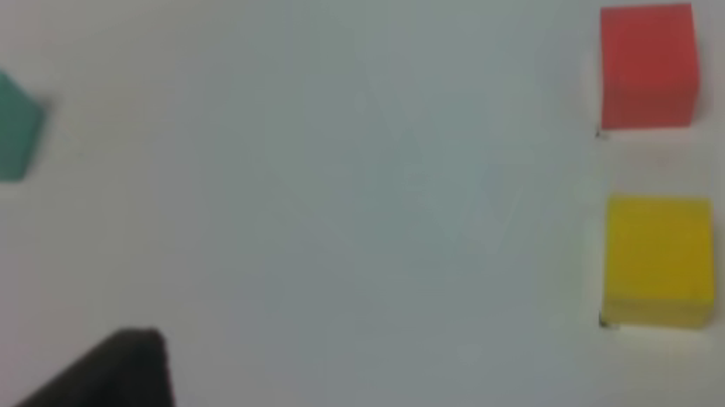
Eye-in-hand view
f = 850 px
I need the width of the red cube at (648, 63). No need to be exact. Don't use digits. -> Forty millimetres
